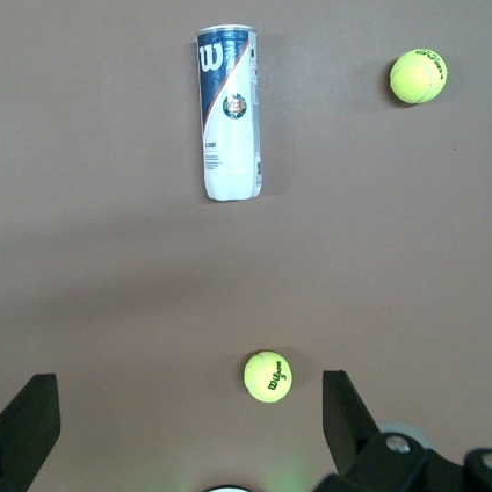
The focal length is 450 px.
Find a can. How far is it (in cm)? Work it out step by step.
Location: (226, 45)
Endpoints: (225, 24), (233, 199)
Apparent size = √((233 - 225)² + (199 - 24)²) = 175 px
True size ≈ 20.9 cm
Depth = focal length × true size / apparent size = 450 × 20.9 / 175 = 53.7 cm
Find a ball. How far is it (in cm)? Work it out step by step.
Location: (418, 71)
Endpoints: (418, 49), (418, 102)
Apparent size = 102 - 49 = 53 px
True size ≈ 6.5 cm
Depth = focal length × true size / apparent size = 450 × 6.5 / 53 = 55.2 cm
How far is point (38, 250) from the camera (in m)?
0.649
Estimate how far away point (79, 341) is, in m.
0.673
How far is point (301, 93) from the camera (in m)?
0.608
